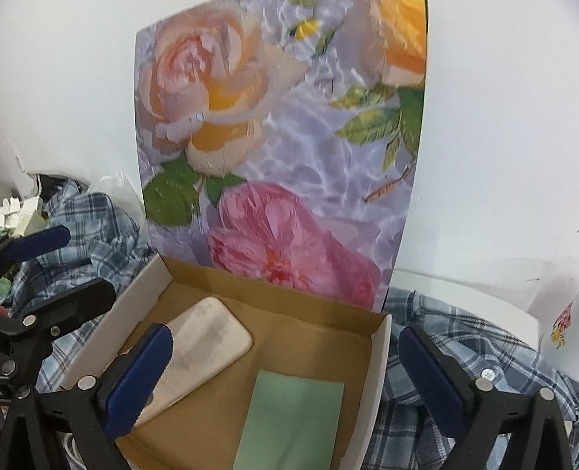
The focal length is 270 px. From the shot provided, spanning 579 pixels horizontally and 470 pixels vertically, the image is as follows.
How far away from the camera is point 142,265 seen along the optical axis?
28.5 centimetres

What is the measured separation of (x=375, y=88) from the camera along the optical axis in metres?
0.156

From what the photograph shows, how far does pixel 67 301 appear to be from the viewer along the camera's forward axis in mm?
86

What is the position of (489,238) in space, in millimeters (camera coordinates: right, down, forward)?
(214, 1, 230)

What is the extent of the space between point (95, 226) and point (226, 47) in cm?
30.9

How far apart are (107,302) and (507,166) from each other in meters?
0.316

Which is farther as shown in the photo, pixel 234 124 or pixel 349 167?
pixel 234 124

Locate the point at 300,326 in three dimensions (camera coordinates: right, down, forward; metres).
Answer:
(0.010, 0.082, 0.233)

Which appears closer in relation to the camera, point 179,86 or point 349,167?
point 349,167

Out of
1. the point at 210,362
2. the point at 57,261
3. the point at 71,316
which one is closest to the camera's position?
the point at 71,316

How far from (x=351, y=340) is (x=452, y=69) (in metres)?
0.248

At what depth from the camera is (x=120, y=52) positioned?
0.772 feet

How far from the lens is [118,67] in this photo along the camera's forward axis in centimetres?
25.0

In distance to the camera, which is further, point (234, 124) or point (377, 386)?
point (234, 124)

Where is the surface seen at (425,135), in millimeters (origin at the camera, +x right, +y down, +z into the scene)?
(119, -88, 203)

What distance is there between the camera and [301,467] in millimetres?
136

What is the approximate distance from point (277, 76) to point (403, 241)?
0.675 ft

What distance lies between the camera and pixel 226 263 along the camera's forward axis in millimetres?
276

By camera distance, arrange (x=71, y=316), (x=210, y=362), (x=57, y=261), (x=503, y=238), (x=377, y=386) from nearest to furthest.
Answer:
(x=71, y=316)
(x=377, y=386)
(x=210, y=362)
(x=503, y=238)
(x=57, y=261)

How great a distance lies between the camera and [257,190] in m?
0.226

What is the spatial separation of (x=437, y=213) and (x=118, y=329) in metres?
0.337

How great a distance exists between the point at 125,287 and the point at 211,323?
0.398 ft

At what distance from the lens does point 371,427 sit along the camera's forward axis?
0.129 meters
